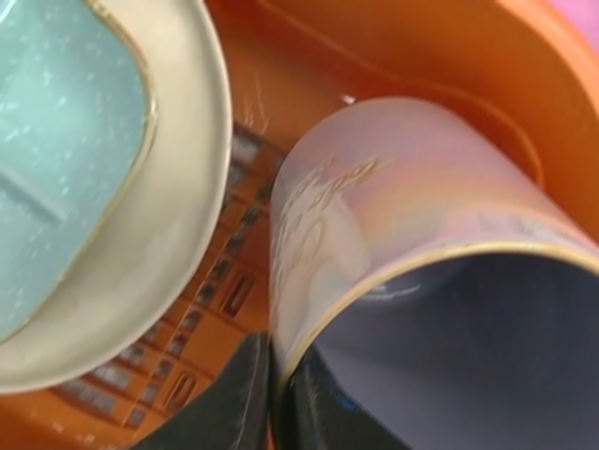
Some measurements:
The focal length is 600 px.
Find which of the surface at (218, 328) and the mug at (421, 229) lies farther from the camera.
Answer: surface at (218, 328)
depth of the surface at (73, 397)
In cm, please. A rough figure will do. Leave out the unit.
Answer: 31
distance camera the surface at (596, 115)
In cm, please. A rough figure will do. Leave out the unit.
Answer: 17
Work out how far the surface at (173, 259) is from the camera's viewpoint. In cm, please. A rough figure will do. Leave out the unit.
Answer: 23
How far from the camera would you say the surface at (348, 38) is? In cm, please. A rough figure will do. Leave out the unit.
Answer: 25
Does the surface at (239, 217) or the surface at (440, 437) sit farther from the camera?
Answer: surface at (239, 217)
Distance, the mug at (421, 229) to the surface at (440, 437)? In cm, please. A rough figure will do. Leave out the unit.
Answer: 8
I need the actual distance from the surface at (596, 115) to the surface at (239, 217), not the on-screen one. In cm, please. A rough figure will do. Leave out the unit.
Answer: 19
